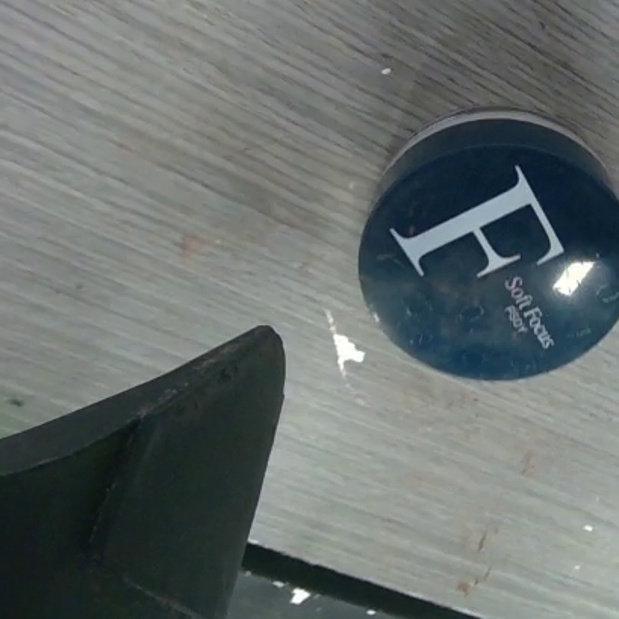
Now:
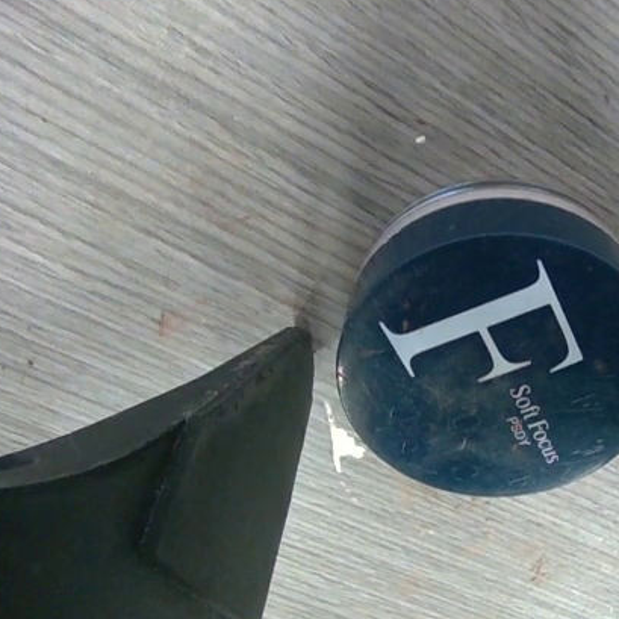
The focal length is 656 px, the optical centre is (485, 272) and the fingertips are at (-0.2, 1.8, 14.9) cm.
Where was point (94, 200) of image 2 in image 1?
[120, 141]
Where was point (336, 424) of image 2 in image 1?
[341, 330]
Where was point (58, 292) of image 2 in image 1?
[96, 223]
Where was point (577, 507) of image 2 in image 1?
[557, 402]
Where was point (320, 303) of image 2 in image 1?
[314, 222]
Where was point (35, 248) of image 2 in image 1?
[75, 186]
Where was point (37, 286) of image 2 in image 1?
[79, 219]
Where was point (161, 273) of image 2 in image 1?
[179, 202]
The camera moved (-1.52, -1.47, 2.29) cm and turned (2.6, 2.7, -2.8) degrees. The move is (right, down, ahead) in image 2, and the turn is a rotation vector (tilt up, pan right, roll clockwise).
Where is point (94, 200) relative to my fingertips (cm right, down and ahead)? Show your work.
Match in image 1: (120, 141)
Lens distortion: small
Corrected for the turn = (120, 141) rotated by (-2.6, -2.7, 2.8) degrees = (88, 150)
Shift in y = 150 - 200 = -50 px
Pixels from centre = 150 - 272 = -122 px
Depth = (focal length × move down - pixels from centre × move ahead) / shift = (656 × (-1.47) - (-122) × 2.29) / (-50) = (-964.32 - (-279.38)) / (-50) = -684.94 / (-50) = 13.7 cm
Right of the camera = (x - centre x) × depth / focal length = (94 - 485) × 13.7 / 656 = -8.2 cm
Down from the camera = (y - centre y) × depth / focal length = (200 - 272) × 13.7 / 656 = -1.5 cm
Offset = (right, down, depth) - fingertips = (-8.2, -1.5, 13.7) - (-0.2, 1.8, 14.9) = (-8.0, -3.3, -1.2) cm
Between the fingers? no
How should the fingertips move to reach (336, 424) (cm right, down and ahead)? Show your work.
Match in image 1: (341, 330)
Lens distortion: small
Corrected for the turn = (341, 330) rotated by (-2.6, -2.7, 2.8) degrees = (304, 353)
Shift in y = 353 - 424 = -71 px
Pixels from centre = 353 - 272 = 81 px
Depth = (focal length × move down - pixels from centre × move ahead) / shift = (656 × (-1.47) - 81 × 2.29) / (-71) = (-964.32 - 185.49) / (-71) = -1149.81 / (-71) = 16.2 cm
Right of the camera = (x - centre x) × depth / focal length = (336 - 485) × 16.2 / 656 = -3.7 cm
Down from the camera = (y - centre y) × depth / focal length = (424 - 272) × 16.2 / 656 = 3.8 cm
Offset = (right, down, depth) - fingertips = (-3.7, 3.8, 16.2) - (-0.2, 1.8, 14.9) = (-3.5, 2.0, 1.3) cm
Between the fingers? no
